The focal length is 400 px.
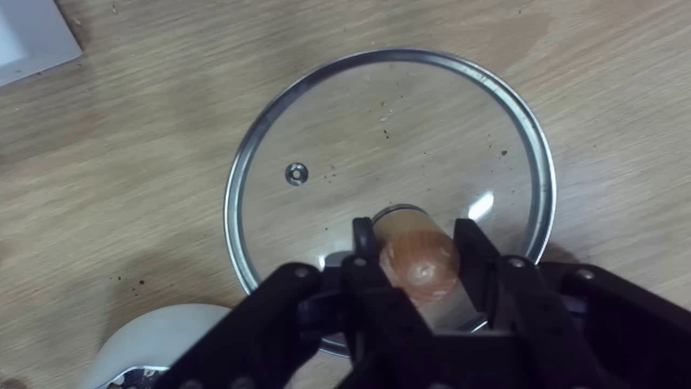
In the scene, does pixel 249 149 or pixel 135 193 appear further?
pixel 135 193

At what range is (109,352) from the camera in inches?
10.90

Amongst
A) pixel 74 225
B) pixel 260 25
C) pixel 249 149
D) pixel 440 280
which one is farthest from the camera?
pixel 74 225

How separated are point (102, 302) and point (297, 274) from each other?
253 millimetres

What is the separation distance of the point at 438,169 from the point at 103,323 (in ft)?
0.924

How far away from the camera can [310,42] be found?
0.264m

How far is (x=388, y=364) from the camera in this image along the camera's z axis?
0.263 ft

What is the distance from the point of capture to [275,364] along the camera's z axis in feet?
0.326

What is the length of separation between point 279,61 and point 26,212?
0.199 metres

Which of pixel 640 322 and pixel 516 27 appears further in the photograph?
pixel 516 27

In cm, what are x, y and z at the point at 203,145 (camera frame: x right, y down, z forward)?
(-9.8, -3.5, 27.4)

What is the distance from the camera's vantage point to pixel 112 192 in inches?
10.78

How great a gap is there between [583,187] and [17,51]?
15.66 inches

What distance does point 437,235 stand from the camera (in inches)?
6.12

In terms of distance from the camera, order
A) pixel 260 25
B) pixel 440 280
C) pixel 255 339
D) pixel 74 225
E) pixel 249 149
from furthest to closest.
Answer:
pixel 74 225, pixel 260 25, pixel 249 149, pixel 440 280, pixel 255 339

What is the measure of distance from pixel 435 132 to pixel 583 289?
0.198 meters

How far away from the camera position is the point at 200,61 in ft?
0.842

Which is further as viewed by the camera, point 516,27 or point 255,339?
point 516,27

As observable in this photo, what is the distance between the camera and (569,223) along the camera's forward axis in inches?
13.72

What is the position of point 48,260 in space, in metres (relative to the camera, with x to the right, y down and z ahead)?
(-0.210, 0.045, 0.281)

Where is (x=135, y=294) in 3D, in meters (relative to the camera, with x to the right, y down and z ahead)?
(-0.158, 0.073, 0.299)

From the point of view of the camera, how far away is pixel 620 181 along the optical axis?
1.127ft

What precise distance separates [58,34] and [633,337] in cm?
29.5
